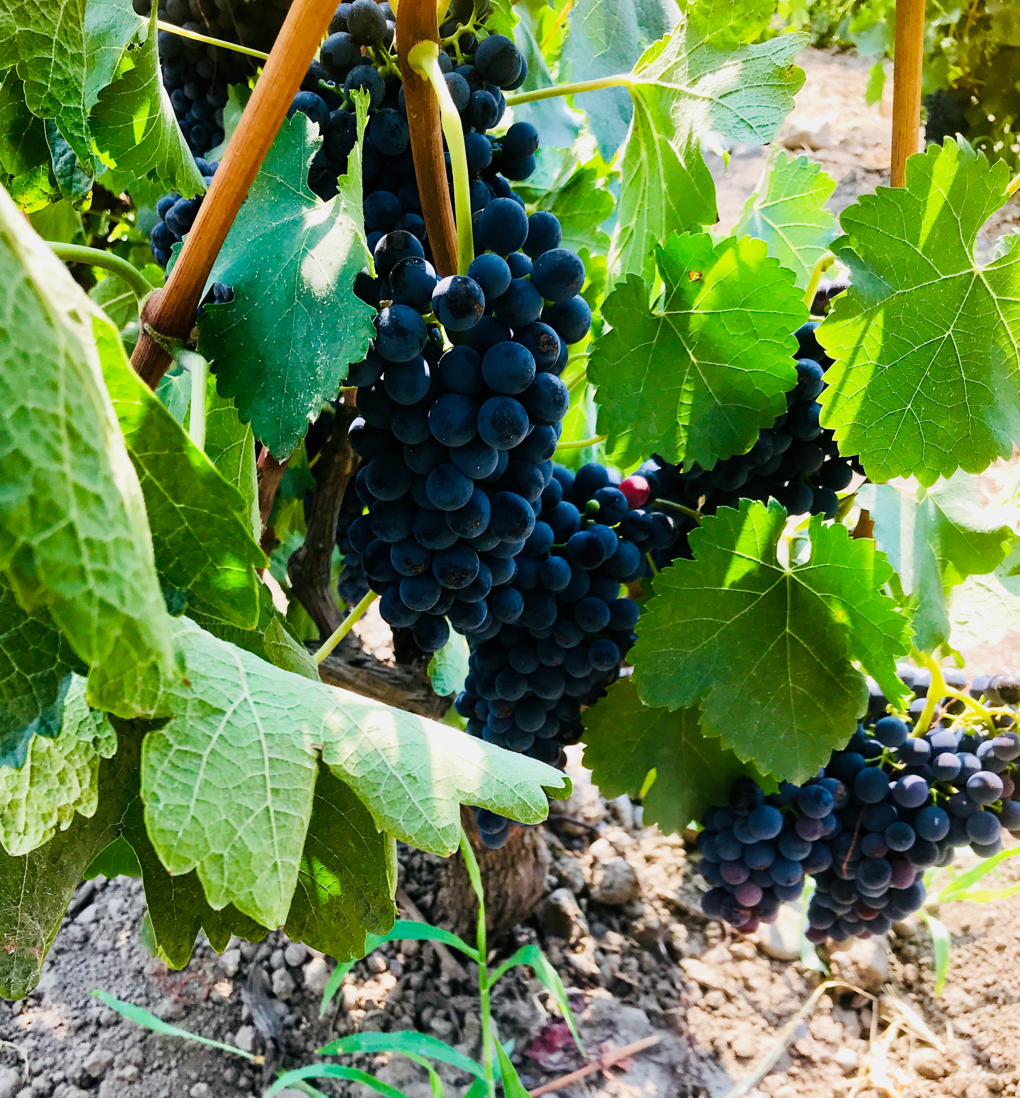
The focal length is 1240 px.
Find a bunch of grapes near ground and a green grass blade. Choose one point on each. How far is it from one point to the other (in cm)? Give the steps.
Bunch of grapes near ground: at (560, 619), depth ≈ 52.6 cm
Green grass blade: at (404, 1045), depth ≈ 61.7 cm
Offset across the image ≈ 22.9 cm
Depth offset = 61.7 - 52.6 = 9.1 cm
Total distance = √(offset across the image² + depth offset²) = √(22.9² + 9.1²) = 24.6 cm
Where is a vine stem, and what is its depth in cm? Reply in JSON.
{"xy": [454, 143], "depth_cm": 38.8}
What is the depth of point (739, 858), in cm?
60.2
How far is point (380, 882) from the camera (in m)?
0.365
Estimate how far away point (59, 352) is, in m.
0.266
